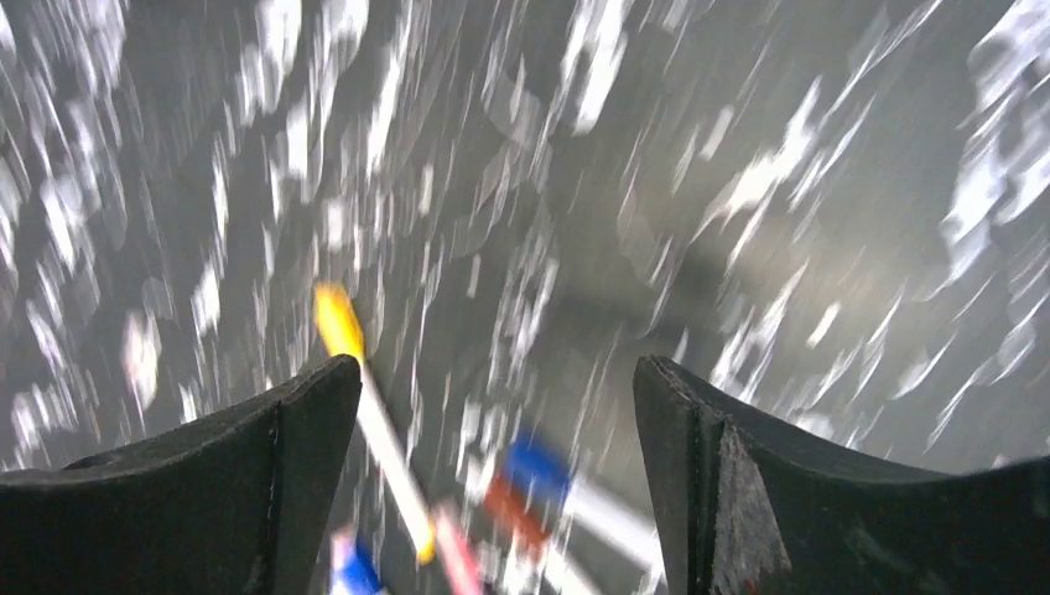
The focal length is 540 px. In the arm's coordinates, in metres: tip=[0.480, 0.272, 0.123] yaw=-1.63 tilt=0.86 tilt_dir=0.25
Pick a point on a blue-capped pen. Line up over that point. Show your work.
Blue-capped pen: pixel (534, 470)
Spot straight below the gripper: (576, 324)
Error right in the image ≈ -0.021 m
Error up in the image ≈ -0.072 m
Image right, in the arm's axes = (cos(yaw), sin(yaw)) = (cos(-1.63), sin(-1.63)) = (-0.059, -0.998)
Image up, in the arm's axes = (-sin(yaw), cos(yaw)) = (0.998, -0.059)
Move = error right × image right + error up × image up = -0.021 × (-0.059, -0.998) + (-0.072) × (0.998, -0.059) = (-0.071, 0.025) m
Target = tip + move = (0.480, 0.272) + (-0.071, 0.025) = (0.409, 0.297) m
Distance to move = √((-0.071)² + 0.025²) = 0.075 m
Lined up to begin with (within 0.02 m)? 0.075 ≥ 0.02, so no
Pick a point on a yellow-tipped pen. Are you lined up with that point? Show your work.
Yellow-tipped pen: pixel (333, 309)
Spot straight below the gripper: (576, 324)
Error right in the image ≈ -0.123 m
Error up in the image ≈ 0.005 m
Image right, in the arm's axes = (cos(yaw), sin(yaw)) = (cos(-1.63), sin(-1.63)) = (-0.059, -0.998)
Image up, in the arm's axes = (-sin(yaw), cos(yaw)) = (0.998, -0.059)
Move = error right × image right + error up × image up = -0.123 × (-0.059, -0.998) + 0.005 × (0.998, -0.059) = (0.012, 0.122) m
Target = tip + move = (0.480, 0.272) + (0.012, 0.122) = (0.492, 0.394) m
Distance to move = √(0.012² + 0.122²) = 0.123 m
Lined up (within 0.02 m)? 0.123 ≥ 0.02, so no
